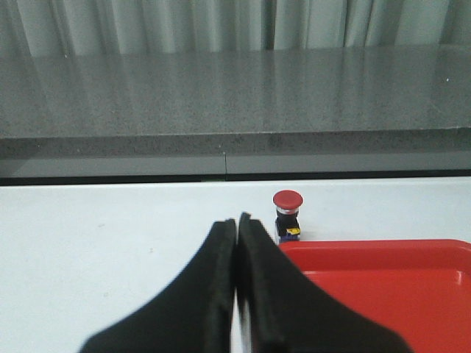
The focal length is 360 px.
Looking through the wrist camera, the vertical separation between the gripper's forward line and the red tray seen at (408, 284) is 21.3 centimetres down.
Along the gripper's pointing direction, the red tray lies ahead of the fingertips by 25.0 centimetres.
To be level with the red button, the gripper must still advance 32.2 centimetres.
